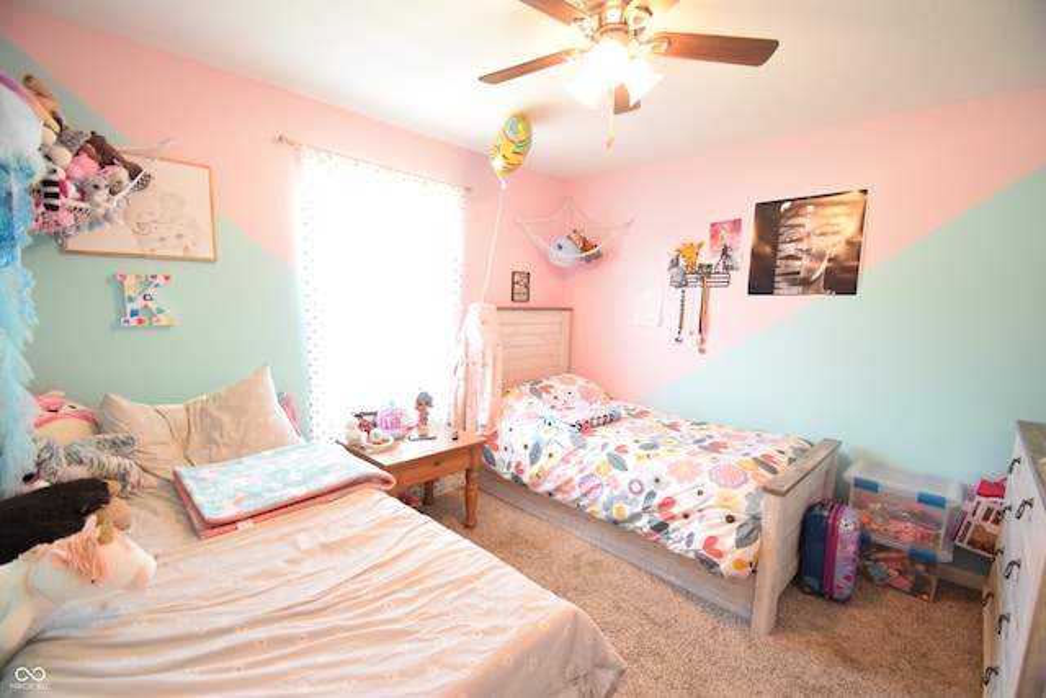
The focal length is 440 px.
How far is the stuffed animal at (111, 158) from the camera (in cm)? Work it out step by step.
Endpoints: (86, 140), (135, 178)
Actual span ≈ 25.9 cm
Apparent span = √((135 - 86)² + (178 - 140)²) = 62 px
Distance = focal length · actual span / apparent span = 440 · 25.9 / 62 = 183.8 cm
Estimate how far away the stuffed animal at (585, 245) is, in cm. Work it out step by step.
Endpoints: (573, 228), (595, 260)
Actual span ≈ 33.3 cm
Apparent span = √((595 - 573)² + (260 - 228)²) = 39 px
Distance = focal length · actual span / apparent span = 440 · 33.3 / 39 = 375.7 cm
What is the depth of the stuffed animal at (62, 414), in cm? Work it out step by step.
Endpoints: (34, 423), (97, 423)
Actual span ≈ 24.7 cm
Apparent span = 97 - 34 = 63 px
Distance = focal length · actual span / apparent span = 440 · 24.7 / 63 = 172.5 cm
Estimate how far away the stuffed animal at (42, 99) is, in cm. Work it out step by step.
Endpoints: (26, 73), (66, 128)
Actual span ≈ 25.7 cm
Apparent span = √((66 - 26)² + (128 - 73)²) = 68 px
Distance = focal length · actual span / apparent span = 440 · 25.7 / 68 = 166.3 cm
